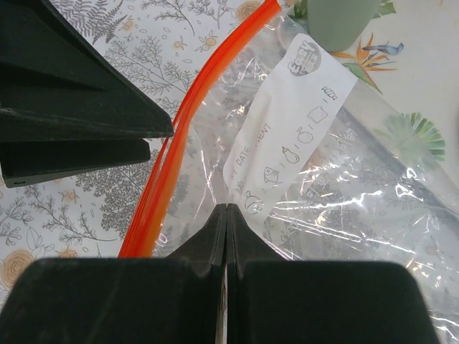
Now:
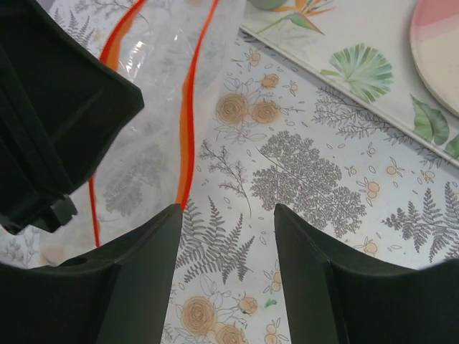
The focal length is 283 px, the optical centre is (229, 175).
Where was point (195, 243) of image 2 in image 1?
hidden
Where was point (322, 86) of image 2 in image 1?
[371, 145]
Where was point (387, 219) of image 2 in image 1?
hidden
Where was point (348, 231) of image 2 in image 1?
hidden
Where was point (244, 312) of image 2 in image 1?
out of view
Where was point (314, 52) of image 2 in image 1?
[369, 109]
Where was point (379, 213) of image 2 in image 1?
hidden
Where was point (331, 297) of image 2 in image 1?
on the gripper
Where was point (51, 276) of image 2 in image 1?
on the gripper
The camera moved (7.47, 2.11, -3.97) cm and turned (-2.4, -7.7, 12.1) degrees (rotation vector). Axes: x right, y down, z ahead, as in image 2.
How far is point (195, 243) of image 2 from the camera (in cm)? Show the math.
Match in image 1: hidden, so can't triangulate
Depth ~ 32.0 cm
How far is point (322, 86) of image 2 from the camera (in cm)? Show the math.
Match in image 1: (371, 145)
Lens distortion: small
Without the rotation = (371, 145) rotated by (2.4, 7.7, -12.1) degrees = (412, 94)
Disparity in x = 412 - 322 = 90 px
Pixels from centre = 412 - 229 = 183 px
Depth = (focal length * move right - pixels from centre * move ahead) / disparity = (283 * 7.47 - 183 * (-3.97)) / 90 = (2114.01 - (-726.51)) / 90 = 2840.52 / 90 = 31.6 cm
